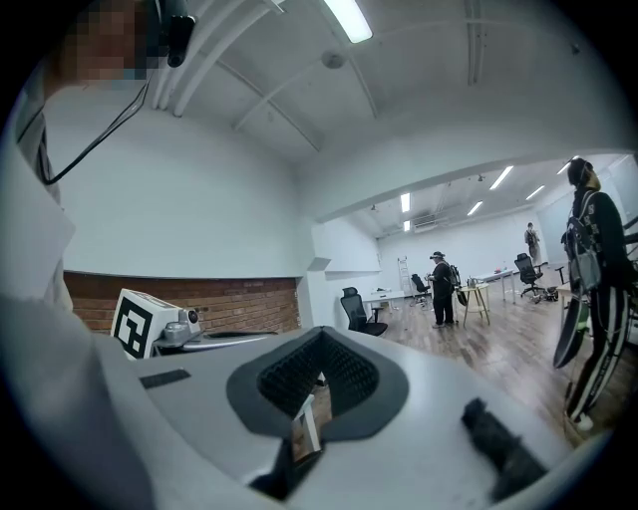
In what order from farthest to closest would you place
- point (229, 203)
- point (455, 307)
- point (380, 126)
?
point (455, 307)
point (380, 126)
point (229, 203)

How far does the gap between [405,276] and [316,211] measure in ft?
16.258

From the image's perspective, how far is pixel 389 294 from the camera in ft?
11.918

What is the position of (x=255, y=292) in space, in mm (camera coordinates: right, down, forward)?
(-644, 365, 1352)

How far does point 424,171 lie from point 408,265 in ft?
15.742

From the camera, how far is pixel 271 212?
157.4 centimetres

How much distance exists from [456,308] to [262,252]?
4639mm

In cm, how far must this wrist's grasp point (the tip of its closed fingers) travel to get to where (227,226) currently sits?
128.5

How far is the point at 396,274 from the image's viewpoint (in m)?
5.444

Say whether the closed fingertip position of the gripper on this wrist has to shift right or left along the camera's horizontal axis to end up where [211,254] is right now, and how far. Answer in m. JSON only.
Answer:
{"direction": "left", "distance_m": 0.797}

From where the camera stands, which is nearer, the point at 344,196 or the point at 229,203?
the point at 229,203

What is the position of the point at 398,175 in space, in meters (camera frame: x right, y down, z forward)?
(0.811, -0.848, 1.410)

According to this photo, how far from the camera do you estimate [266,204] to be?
5.011 feet

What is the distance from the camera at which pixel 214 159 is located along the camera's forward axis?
104.1 centimetres

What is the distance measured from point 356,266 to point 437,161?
2723 millimetres

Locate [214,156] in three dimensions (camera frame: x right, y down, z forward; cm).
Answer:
(-97.3, -88.2, 104.1)

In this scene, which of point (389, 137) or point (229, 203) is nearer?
point (229, 203)

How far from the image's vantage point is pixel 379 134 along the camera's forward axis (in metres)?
1.526

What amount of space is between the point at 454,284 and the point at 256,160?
3.954 meters

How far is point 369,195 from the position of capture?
5.137 ft

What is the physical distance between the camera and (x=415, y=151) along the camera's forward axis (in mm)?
1313

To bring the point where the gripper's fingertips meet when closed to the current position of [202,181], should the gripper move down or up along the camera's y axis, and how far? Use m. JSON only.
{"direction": "up", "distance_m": 0.632}

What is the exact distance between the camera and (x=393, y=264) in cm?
554.5

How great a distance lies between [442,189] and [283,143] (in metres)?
4.310

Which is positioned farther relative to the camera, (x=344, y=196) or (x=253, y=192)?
(x=344, y=196)

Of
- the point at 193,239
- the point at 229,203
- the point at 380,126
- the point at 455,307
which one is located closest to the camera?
the point at 193,239

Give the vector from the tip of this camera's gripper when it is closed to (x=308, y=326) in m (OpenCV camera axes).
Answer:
(-0.163, 0.810, 1.592)
